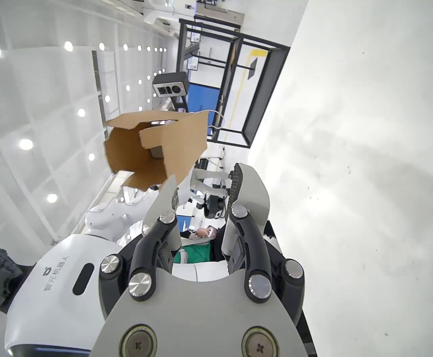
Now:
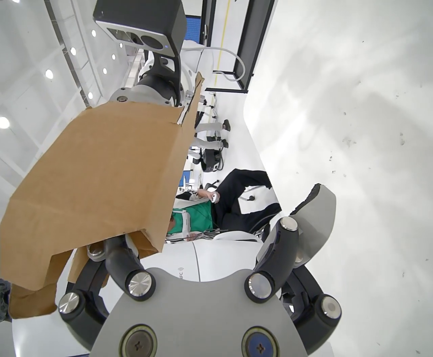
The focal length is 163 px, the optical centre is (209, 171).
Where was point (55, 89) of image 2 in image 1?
[83, 126]
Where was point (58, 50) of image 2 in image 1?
[94, 95]
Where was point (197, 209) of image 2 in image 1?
[196, 249]
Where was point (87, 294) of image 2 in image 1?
on the gripper
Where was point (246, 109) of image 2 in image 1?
[248, 156]
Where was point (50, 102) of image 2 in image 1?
[75, 136]
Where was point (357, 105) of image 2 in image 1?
[320, 151]
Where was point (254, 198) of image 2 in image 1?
hidden
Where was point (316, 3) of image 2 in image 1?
[296, 89]
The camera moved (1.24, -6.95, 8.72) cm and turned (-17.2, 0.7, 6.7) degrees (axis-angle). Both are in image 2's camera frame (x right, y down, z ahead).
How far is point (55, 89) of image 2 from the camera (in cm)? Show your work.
Match in image 1: (83, 126)
Lens distortion: too large to triangulate
Estimated depth ≈ 311.6 cm
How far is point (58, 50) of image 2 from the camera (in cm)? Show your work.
Match in image 1: (94, 95)
Lens distortion: too large to triangulate
Estimated depth ≈ 299.8 cm
